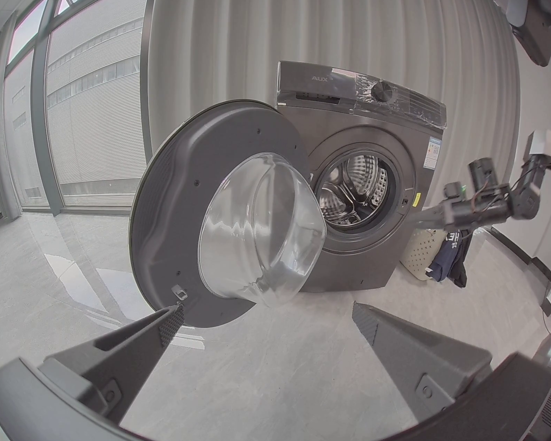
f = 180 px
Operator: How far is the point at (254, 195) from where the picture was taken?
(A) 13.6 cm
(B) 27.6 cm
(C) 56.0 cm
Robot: (B)
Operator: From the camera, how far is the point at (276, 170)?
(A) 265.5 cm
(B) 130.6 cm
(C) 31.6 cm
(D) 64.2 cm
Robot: (C)
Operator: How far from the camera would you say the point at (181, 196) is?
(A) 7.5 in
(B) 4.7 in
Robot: (A)
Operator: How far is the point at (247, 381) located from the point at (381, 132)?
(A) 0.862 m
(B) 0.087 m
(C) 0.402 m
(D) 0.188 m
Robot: (A)
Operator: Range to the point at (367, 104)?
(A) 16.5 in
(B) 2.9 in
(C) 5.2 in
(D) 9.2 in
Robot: (A)
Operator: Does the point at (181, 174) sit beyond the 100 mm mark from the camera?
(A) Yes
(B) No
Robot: (A)
